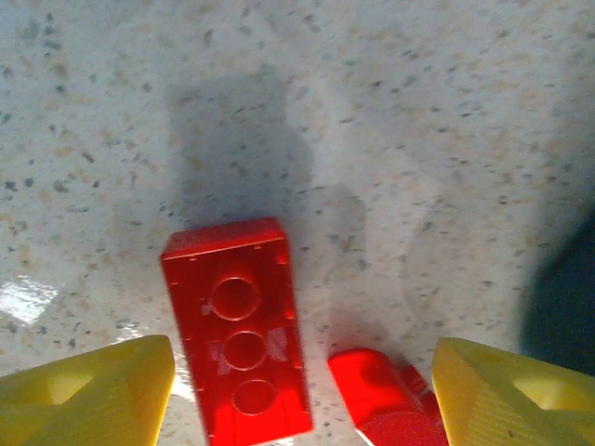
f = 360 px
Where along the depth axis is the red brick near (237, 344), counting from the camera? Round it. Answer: Maybe 10 centimeters.
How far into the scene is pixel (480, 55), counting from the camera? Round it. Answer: Looks like 11 centimeters.
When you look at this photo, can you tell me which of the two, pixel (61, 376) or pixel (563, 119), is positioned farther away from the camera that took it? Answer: Pixel (563, 119) is deeper.
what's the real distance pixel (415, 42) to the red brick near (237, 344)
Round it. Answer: ~10 centimeters
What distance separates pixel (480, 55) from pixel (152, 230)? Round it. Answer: The distance is about 11 centimeters.
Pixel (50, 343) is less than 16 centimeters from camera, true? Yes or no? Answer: yes
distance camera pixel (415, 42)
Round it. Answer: Roughly 11 centimeters.
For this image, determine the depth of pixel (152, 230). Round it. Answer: 11 centimeters from the camera.
